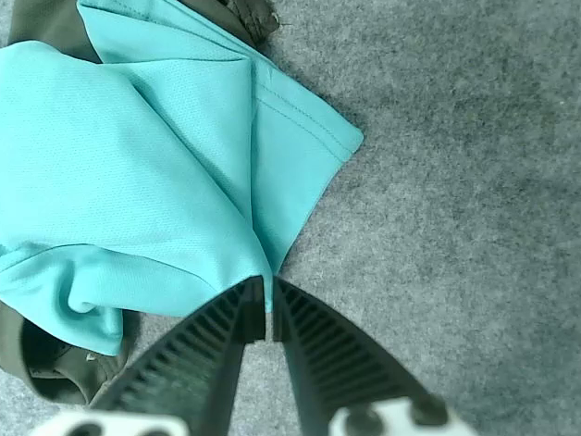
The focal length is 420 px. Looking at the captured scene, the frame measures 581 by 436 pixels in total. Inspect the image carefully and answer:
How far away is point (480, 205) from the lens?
0.626 feet

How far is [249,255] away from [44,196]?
0.264ft

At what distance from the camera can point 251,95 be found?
0.174 m

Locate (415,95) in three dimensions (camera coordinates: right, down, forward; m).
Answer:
(0.054, -0.053, 0.184)

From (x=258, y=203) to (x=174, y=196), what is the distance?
0.043m

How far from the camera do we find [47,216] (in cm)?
15.8

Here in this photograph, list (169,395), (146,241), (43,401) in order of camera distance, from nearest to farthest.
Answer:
(169,395)
(146,241)
(43,401)

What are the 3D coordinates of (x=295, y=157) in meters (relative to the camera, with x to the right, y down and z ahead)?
(0.002, -0.027, 0.187)

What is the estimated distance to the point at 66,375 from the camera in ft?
0.634

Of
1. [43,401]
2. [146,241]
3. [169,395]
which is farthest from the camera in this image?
[43,401]

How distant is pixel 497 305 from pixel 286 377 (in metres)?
0.107

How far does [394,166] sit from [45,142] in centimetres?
14.2

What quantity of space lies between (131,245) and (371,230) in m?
0.106

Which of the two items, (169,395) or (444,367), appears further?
(444,367)

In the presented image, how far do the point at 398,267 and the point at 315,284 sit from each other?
0.131 feet

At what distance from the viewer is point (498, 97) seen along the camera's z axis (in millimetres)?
181

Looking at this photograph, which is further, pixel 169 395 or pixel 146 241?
pixel 146 241

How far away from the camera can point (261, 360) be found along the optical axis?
0.698 ft

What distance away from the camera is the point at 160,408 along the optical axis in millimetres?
80

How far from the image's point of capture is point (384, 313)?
205 mm

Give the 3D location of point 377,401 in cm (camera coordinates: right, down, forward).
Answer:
(1.6, 3.5, 8.0)

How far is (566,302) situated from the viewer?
0.197 metres
